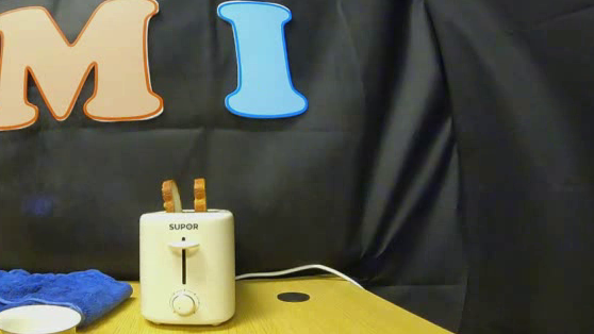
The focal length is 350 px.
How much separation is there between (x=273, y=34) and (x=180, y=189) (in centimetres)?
43.7

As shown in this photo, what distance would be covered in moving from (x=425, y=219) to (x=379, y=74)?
37.0 cm

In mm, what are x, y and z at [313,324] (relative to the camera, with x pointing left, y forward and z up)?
(-38, 422, -240)

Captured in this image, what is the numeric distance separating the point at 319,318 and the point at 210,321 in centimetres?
16.1

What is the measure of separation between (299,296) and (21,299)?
46.5 centimetres

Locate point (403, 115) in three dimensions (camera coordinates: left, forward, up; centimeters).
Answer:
(-24.9, 73.7, 13.1)

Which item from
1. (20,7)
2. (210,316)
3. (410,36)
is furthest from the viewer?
(410,36)

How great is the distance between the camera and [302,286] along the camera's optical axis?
63.5 cm

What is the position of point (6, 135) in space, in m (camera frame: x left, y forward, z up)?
(0.571, 0.496, 0.093)

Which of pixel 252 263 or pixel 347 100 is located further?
pixel 347 100

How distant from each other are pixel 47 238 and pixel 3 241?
11.5 cm

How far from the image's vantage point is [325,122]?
70.9 cm

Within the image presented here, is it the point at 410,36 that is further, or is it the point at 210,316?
the point at 410,36

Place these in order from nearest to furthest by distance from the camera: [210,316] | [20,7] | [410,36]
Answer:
[210,316] < [20,7] < [410,36]

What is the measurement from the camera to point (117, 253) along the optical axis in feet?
1.92

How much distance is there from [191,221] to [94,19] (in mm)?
566

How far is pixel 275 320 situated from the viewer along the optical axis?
0.44 meters

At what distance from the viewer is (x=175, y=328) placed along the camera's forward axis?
0.39 meters

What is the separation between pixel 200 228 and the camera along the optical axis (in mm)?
404

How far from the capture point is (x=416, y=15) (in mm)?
775

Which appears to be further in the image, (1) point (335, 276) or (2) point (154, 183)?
(1) point (335, 276)

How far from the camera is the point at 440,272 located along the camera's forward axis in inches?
28.22

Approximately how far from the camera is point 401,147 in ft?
2.38
